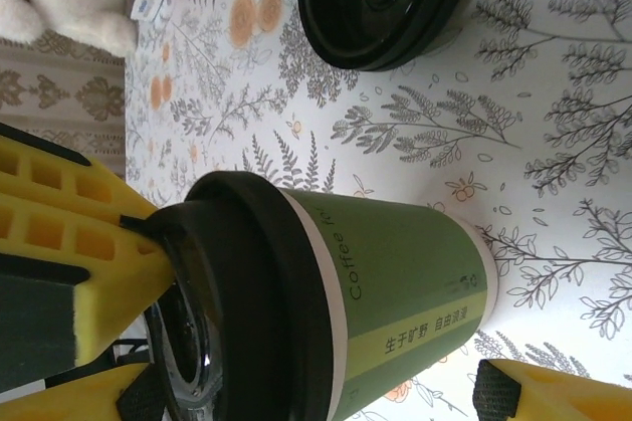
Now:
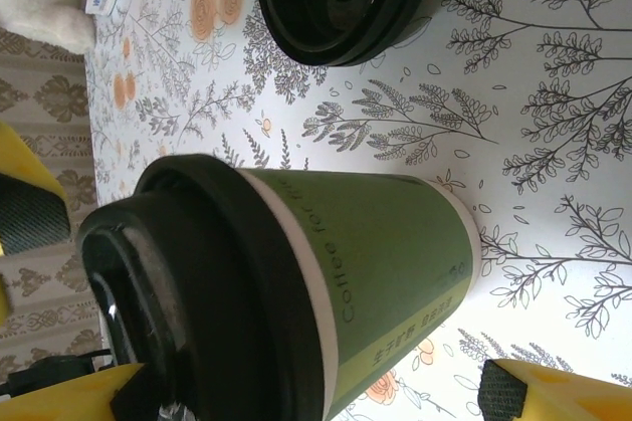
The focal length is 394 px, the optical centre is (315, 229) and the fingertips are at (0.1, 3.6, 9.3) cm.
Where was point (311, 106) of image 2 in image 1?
[341, 109]
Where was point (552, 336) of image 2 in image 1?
[566, 336]
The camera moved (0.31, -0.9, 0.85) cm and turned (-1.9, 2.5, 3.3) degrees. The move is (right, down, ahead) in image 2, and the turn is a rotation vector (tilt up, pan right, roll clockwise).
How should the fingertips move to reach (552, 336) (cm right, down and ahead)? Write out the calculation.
Match in image 1: (566, 336)
Lens distortion: small
Without the rotation = (566, 336) rotated by (1.9, -2.5, -3.3) degrees = (546, 306)
Shift in y = 306 - 336 = -30 px
Pixels from centre = 306 - 229 = 77 px
Depth = (focal length * move down - pixels from centre * move ahead) / shift = (394 * (-0.9) - 77 * 0.85) / (-30) = (-354.6 - 65.45) / (-30) = -420.05 / (-30) = 14.0 cm
Right of the camera = (x - centre x) * depth / focal length = (552 - 315) * 14.0 / 394 = 8.4 cm
Down from the camera = (y - centre y) * depth / focal length = (336 - 229) * 14.0 / 394 = 3.8 cm
Offset = (right, down, depth) - fingertips = (8.4, 3.8, 14.0) - (0.1, 3.6, 9.3) = (8.3, 0.2, 4.7) cm
Would closing now pinch that exact spot? no
